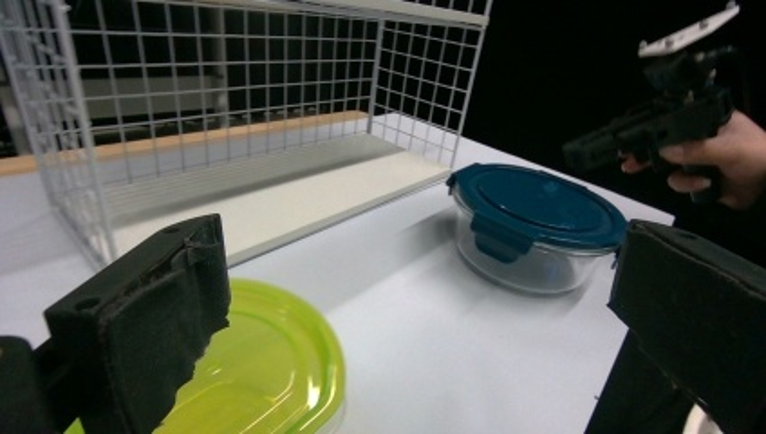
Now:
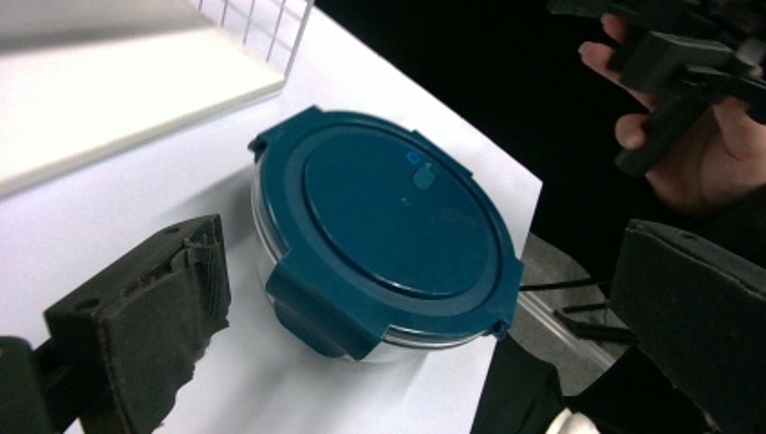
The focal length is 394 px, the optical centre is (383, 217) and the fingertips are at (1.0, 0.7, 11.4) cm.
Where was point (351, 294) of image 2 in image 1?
[518, 224]
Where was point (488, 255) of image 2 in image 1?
[603, 217]
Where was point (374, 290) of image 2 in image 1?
[532, 225]
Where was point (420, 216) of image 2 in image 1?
[552, 200]
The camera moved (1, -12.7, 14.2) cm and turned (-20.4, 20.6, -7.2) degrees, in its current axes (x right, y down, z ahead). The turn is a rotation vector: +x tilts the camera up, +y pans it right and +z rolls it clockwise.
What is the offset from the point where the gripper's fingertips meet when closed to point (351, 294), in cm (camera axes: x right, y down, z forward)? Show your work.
In image 1: (518, 224)
Lens distortion: small
Without the rotation = (518, 224) rotated by (20.4, -20.6, 7.2) degrees = (380, 89)
Shift in y = 89 - 294 = -205 px
Pixels from centre = 89 - 217 = -128 px
Depth = (focal length × move down - pixels from centre × move ahead) / shift = (394 × (-12.7) - (-128) × 14.2) / (-205) = (-5003.8 - (-1817.6)) / (-205) = -3186.2 / (-205) = 15.5 cm
Right of the camera = (x - centre x) × depth / focal length = (351 - 383) × 15.5 / 394 = -1.3 cm
Down from the camera = (y - centre y) × depth / focal length = (294 - 217) × 15.5 / 394 = 3.0 cm
From the fingertips = (right, down, depth) - fingertips = (-1.3, 3.0, 15.5) - (1.0, 0.7, 11.4) = (-2.3, 2.3, 4.1) cm
Would closing now pinch that exact spot? no
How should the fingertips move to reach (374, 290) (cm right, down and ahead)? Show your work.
In image 1: (532, 225)
Lens distortion: small
Without the rotation = (532, 225) rotated by (20.4, -20.6, 7.2) degrees = (393, 93)
Shift in y = 93 - 290 = -197 px
Pixels from centre = 93 - 217 = -124 px
Depth = (focal length × move down - pixels from centre × move ahead) / shift = (394 × (-12.7) - (-124) × 14.2) / (-197) = (-5003.8 - (-1760.8)) / (-197) = -3243 / (-197) = 16.5 cm
Right of the camera = (x - centre x) × depth / focal length = (374 - 383) × 16.5 / 394 = -0.4 cm
Down from the camera = (y - centre y) × depth / focal length = (290 - 217) × 16.5 / 394 = 3.1 cm
From the fingertips = (right, down, depth) - fingertips = (-0.4, 3.1, 16.5) - (1.0, 0.7, 11.4) = (-1.4, 2.4, 5.1) cm
Would closing now pinch that exact spot? no
